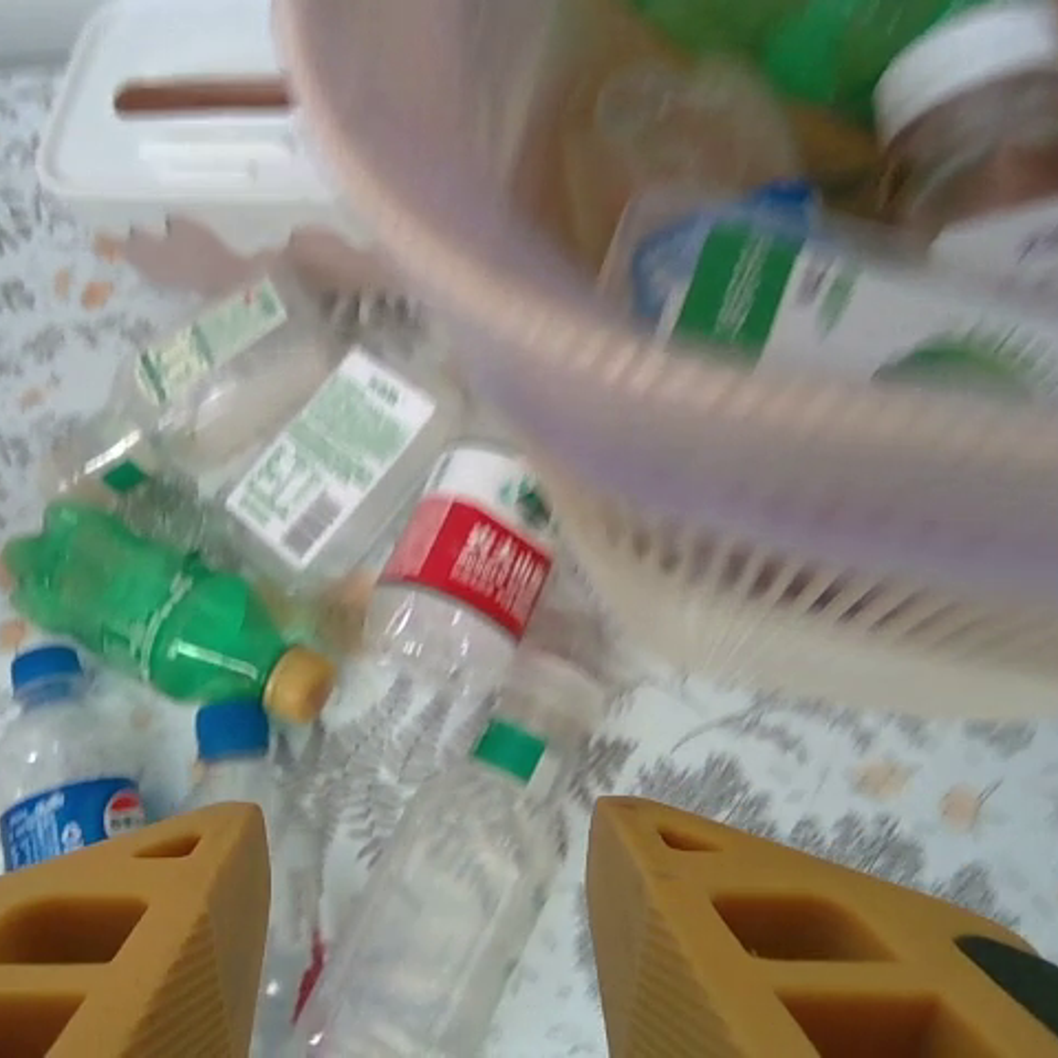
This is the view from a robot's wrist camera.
Input: 1 in of clearance, enough for the green bottle at (173, 622)?
a: No b: Yes
Output: a
Input: Estimate the camera's range to the green bottle at (173, 622).
a: 3 in b: 5 in c: 8 in d: 14 in
Output: d
